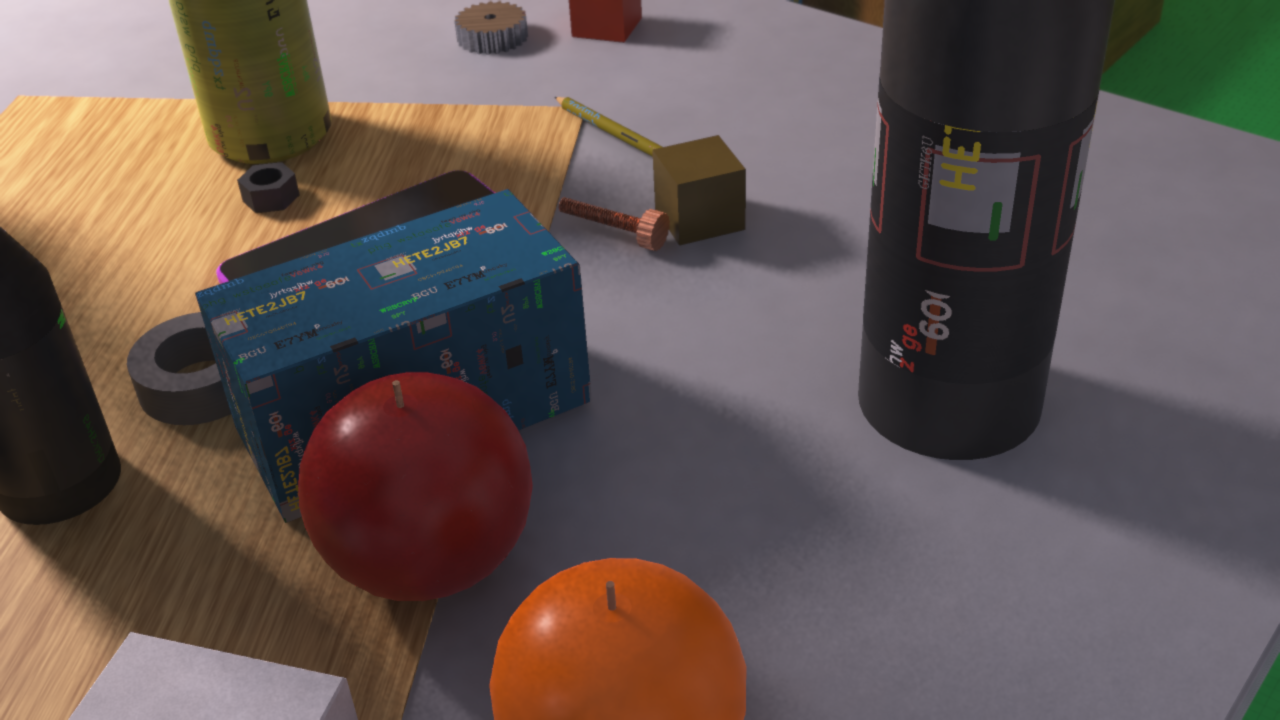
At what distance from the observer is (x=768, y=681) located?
0.488 m

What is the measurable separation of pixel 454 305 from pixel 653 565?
0.149 metres

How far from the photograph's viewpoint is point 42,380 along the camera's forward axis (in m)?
0.526

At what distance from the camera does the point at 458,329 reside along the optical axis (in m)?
0.546

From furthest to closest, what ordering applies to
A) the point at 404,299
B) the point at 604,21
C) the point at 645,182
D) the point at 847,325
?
the point at 604,21 → the point at 645,182 → the point at 847,325 → the point at 404,299

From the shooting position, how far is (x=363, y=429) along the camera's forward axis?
484 mm

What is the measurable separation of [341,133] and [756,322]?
28.6cm

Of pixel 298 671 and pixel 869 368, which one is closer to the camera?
pixel 298 671

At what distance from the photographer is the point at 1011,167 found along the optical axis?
483 millimetres

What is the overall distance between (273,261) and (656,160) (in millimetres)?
191

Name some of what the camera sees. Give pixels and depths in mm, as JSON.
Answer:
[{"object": "cube", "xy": [700, 189], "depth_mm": 678}]

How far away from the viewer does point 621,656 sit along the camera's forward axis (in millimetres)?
409

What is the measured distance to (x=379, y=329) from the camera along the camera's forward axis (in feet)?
1.741

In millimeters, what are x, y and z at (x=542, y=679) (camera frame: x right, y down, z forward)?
(-28, 93, 413)

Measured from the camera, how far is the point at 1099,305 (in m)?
0.643

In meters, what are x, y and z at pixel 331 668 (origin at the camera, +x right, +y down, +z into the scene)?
(-0.108, 0.108, 0.499)

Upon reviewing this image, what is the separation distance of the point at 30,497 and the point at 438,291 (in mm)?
178

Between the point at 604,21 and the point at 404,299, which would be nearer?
the point at 404,299
